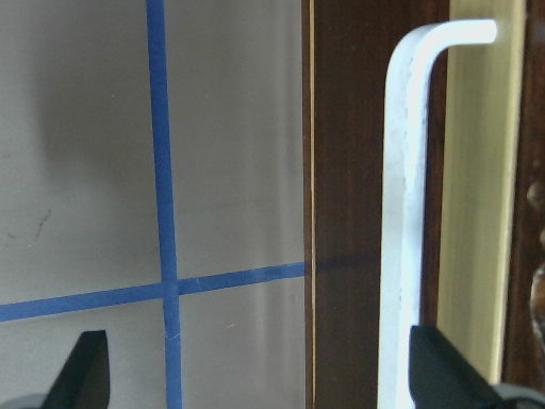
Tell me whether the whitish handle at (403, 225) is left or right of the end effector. Right
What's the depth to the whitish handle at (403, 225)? 15.8 centimeters
